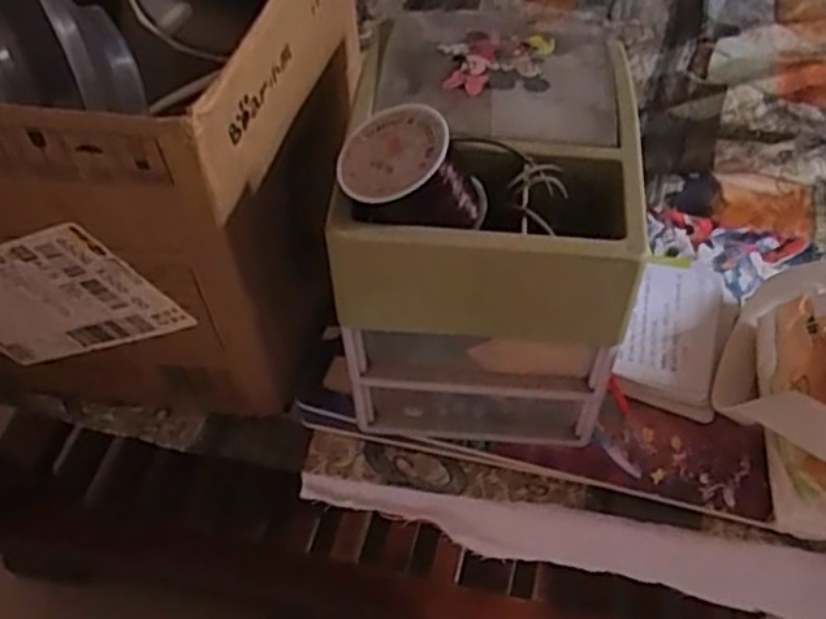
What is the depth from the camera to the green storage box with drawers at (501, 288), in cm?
42.6
